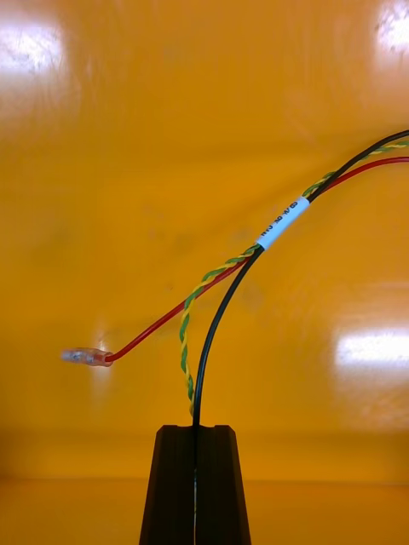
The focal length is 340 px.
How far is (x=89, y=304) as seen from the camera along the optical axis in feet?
0.505

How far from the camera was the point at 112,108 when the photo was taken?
120mm

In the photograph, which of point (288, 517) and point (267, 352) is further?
point (288, 517)

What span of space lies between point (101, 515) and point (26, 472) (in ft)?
0.178

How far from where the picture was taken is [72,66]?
11.5 cm

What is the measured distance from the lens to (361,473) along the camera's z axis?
19.7 centimetres

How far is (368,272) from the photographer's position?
0.473ft

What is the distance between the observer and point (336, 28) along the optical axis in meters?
0.109

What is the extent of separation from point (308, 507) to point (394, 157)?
19.3cm

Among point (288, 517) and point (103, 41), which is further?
point (288, 517)

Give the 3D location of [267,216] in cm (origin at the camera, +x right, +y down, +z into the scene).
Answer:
(2.8, -2.2, 13.5)

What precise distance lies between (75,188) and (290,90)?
87mm

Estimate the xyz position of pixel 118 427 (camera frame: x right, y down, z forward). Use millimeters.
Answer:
(-44, 87, 187)

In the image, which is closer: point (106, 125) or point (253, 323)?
point (106, 125)

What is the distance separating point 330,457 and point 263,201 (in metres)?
0.156

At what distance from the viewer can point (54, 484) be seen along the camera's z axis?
0.676 ft

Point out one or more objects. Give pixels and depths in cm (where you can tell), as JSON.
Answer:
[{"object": "clear connector", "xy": [85, 356]}, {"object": "cable", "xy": [282, 222]}, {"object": "white label", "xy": [293, 215], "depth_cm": 13.1}]

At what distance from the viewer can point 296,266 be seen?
144 mm
